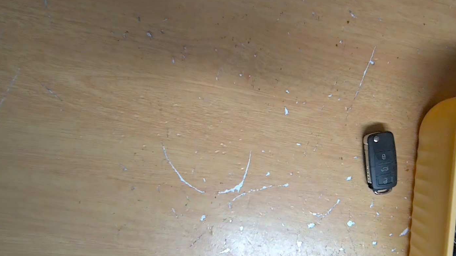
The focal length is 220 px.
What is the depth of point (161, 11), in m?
0.232
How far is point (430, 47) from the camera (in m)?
0.265
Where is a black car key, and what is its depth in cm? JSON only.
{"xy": [379, 148], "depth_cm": 25.1}
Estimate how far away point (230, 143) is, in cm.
25.0
